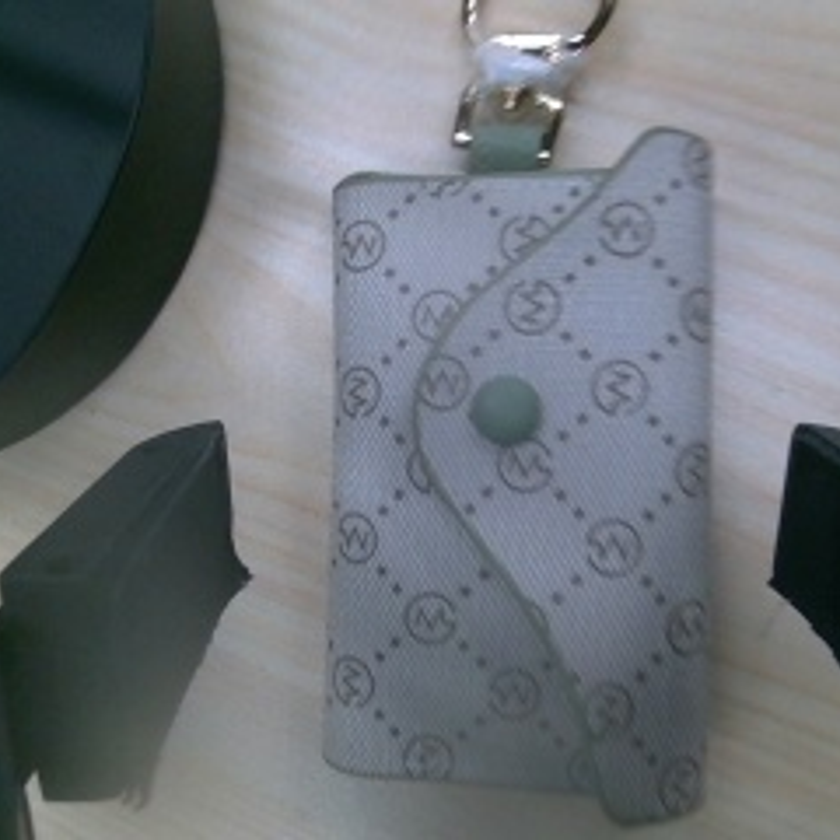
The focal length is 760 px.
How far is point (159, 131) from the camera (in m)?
0.124
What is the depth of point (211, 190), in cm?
14.9
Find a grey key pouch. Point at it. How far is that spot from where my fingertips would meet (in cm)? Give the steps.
Where the fingertips would meet: at (496, 463), depth ≈ 11.2 cm
Grey key pouch: at (519, 502), depth ≈ 11.4 cm
Forward = object depth - fingertip depth = 11.4 - 11.2 = 0.2 cm
Right of the fingertips ≈ 0.4 cm
Down from the fingertips ≈ 0.6 cm
Distance = sqrt(forward^2 + right^2 + down^2) = sqrt(0.2^2 + 0.4^2 + 0.6^2) = 0.7 cm
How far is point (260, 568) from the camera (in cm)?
14.8
